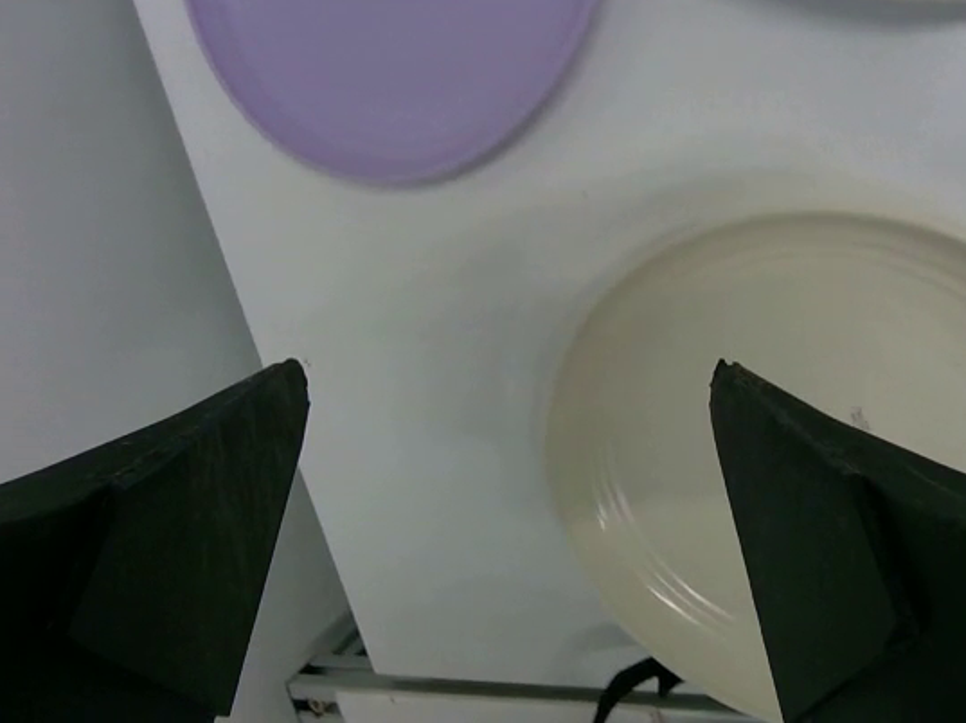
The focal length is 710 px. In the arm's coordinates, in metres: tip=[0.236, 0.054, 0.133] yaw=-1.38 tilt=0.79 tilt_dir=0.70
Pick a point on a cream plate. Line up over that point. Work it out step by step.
Cream plate: pixel (884, 319)
Going straight down, the gripper lands at: (677, 276)
Gap right in the image ≈ 0.072 m
Gap up in the image ≈ -0.010 m
Image right, in the arm's axes = (cos(yaw), sin(yaw)) = (cos(-1.38), sin(-1.38)) = (0.190, -0.982)
Image up, in the arm's axes = (-sin(yaw), cos(yaw)) = (0.982, 0.190)
Move = gap right × image right + gap up × image up = 0.072 × (0.190, -0.982) + (-0.010) × (0.982, 0.190) = (0.004, -0.073) m
New position = tip + move = (0.236, 0.054) + (0.004, -0.073) = (0.240, -0.019) m
Length of the move = √(0.004² + (-0.073)²) = 0.073 m
Already lined up (within 0.02 m)? 0.073 ≥ 0.02, so no
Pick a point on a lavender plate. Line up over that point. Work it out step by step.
Lavender plate: pixel (389, 8)
Going straight down, the gripper lands at: (677, 276)
Gap right in the image ≈ -0.121 m
Gap up in the image ≈ 0.106 m
Image right, in the arm's axes = (cos(yaw), sin(yaw)) = (cos(-1.38), sin(-1.38)) = (0.190, -0.982)
Image up, in the arm's axes = (-sin(yaw), cos(yaw)) = (0.982, 0.190)
Move = gap right × image right + gap up × image up = -0.121 × (0.190, -0.982) + 0.106 × (0.982, 0.190) = (0.081, 0.139) m
New position = tip + move = (0.236, 0.054) + (0.081, 0.139) = (0.317, 0.193) m
Length of the move = √(0.081² + 0.139²) = 0.161 m
Already lined up (within 0.02 m)? 0.161 ≥ 0.02, so no
